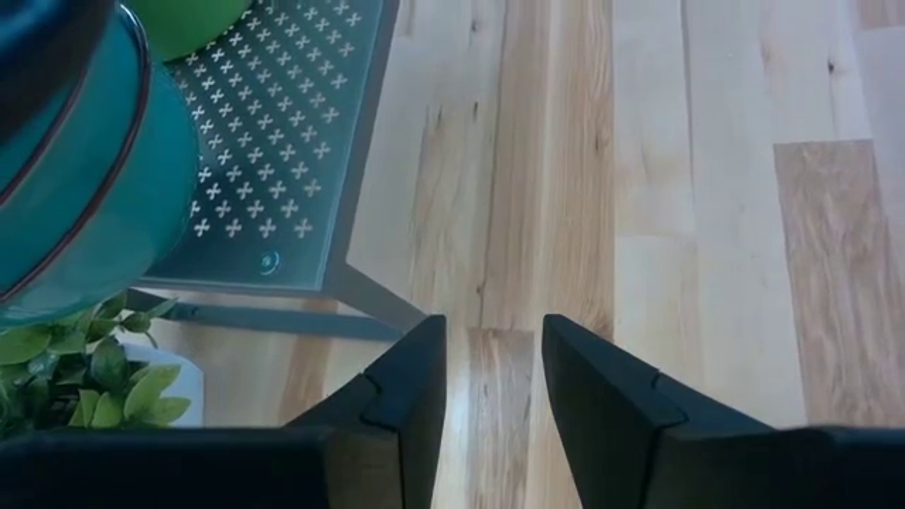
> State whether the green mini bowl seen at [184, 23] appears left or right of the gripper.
Left.
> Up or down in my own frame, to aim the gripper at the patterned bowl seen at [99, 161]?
Up.
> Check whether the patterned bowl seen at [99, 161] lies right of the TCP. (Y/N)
N.
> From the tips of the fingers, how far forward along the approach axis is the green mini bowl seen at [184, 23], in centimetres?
Approximately 12.3 cm.
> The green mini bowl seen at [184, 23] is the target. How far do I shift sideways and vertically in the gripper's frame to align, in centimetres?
12.8 cm left, then 8.5 cm up.
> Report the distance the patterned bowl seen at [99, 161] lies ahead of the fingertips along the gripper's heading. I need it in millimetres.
Approximately 25 mm.
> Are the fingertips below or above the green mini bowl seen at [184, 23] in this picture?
Below.
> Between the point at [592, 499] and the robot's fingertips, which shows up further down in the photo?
The point at [592, 499].
